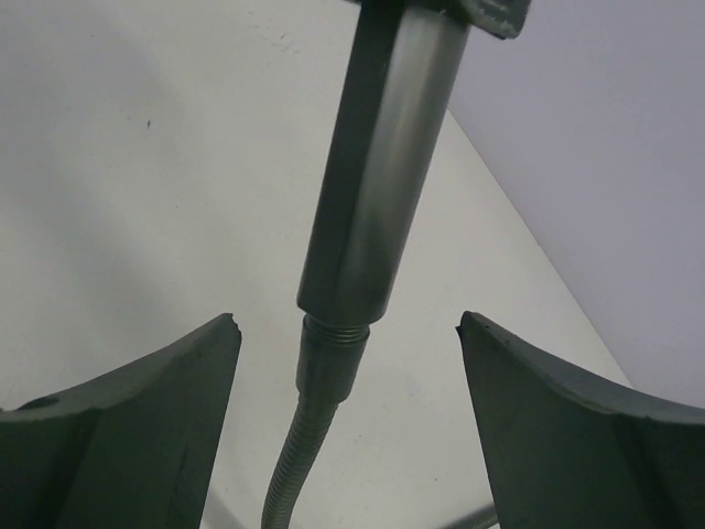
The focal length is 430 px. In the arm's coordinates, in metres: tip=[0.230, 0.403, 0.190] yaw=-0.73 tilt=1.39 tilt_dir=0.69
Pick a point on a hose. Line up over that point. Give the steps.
Hose: pixel (289, 474)
Going straight down, the gripper lands at: (349, 320)
Gap right in the image ≈ 0.007 m, ignoring height (the point only appears left of the landing spot because of the viewpoint)
Gap up in the image ≈ -0.048 m
Image right, in the arm's axes = (cos(yaw), sin(yaw)) = (cos(-0.73), sin(-0.73)) = (0.745, -0.667)
Image up, in the arm's axes = (-sin(yaw), cos(yaw)) = (0.667, 0.745)
Move = gap right · image right + gap up · image up = 0.007 · (0.745, -0.667) + (-0.048) · (0.667, 0.745) = (-0.027, -0.040) m
Goal = tip + move = (0.230, 0.403) + (-0.027, -0.040) = (0.203, 0.363) m
Length of the move = √((-0.027)² + (-0.040)²) = 0.048 m
Lined up already (within 0.02 m)? 0.048 ≥ 0.02, so no
